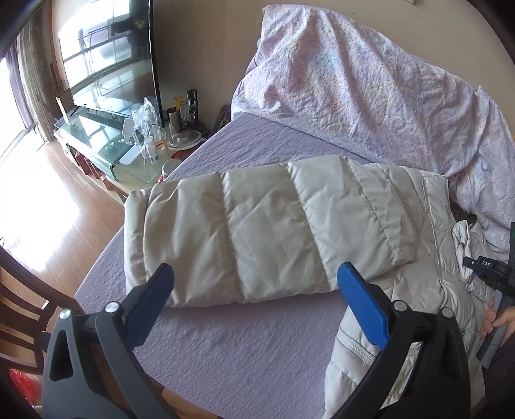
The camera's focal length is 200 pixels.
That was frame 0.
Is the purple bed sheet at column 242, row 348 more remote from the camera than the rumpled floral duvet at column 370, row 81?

no

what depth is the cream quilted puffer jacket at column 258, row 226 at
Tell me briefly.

The depth is 211 mm.

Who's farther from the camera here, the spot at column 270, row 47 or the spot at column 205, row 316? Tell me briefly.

It's the spot at column 270, row 47.

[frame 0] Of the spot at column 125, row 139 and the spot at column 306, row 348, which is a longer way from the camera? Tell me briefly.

Looks like the spot at column 125, row 139.

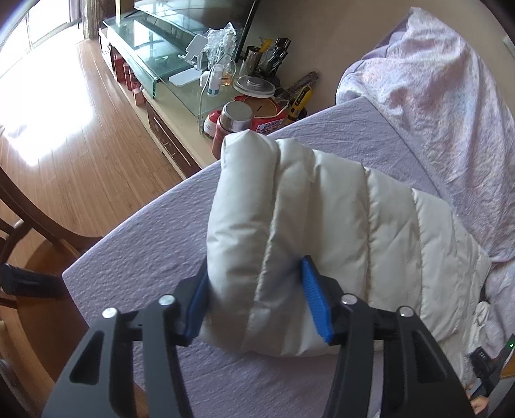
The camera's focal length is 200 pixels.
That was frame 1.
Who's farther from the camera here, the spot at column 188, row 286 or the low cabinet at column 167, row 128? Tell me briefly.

The low cabinet at column 167, row 128 is deeper.

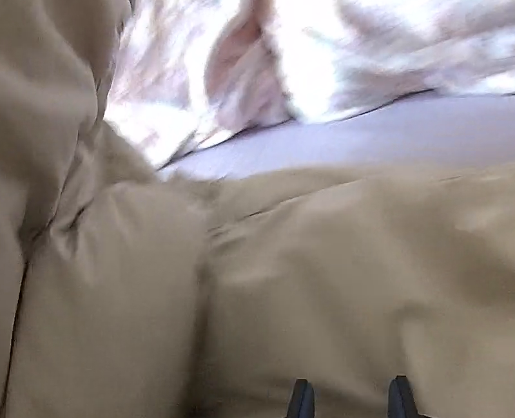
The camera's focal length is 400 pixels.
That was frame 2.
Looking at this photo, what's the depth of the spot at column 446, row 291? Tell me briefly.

129 mm from the camera.

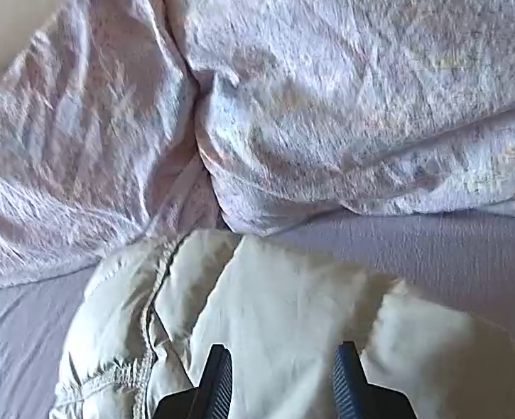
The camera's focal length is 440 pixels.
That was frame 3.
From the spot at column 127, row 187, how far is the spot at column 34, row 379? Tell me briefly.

Close to 249 mm.

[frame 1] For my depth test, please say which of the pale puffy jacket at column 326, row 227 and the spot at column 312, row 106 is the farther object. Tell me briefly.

The spot at column 312, row 106 is farther.

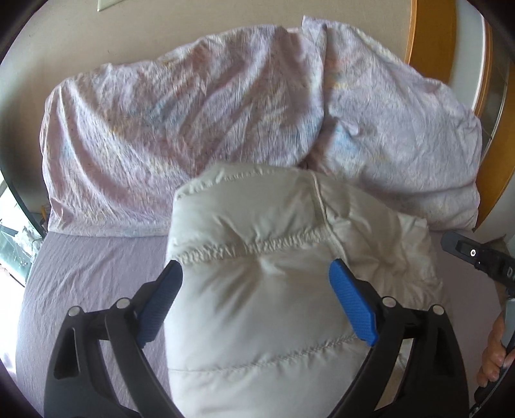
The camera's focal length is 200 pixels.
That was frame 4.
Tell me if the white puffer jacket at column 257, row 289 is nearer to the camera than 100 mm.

no

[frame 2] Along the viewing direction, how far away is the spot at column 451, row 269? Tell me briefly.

I'd estimate 132 mm.

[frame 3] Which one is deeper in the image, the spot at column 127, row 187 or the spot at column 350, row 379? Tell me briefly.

The spot at column 127, row 187 is more distant.

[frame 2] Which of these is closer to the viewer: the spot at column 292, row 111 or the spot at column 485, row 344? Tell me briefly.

Pretty sure it's the spot at column 485, row 344.

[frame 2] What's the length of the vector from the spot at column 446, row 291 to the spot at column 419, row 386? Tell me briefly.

It's about 37 mm.

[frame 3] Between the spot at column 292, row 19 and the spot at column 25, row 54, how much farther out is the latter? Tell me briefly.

I'd say 111 mm.

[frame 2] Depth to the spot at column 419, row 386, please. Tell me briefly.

I'd estimate 111 mm.

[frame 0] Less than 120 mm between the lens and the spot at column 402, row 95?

no

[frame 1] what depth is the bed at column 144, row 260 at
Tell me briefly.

It's 114 mm away.

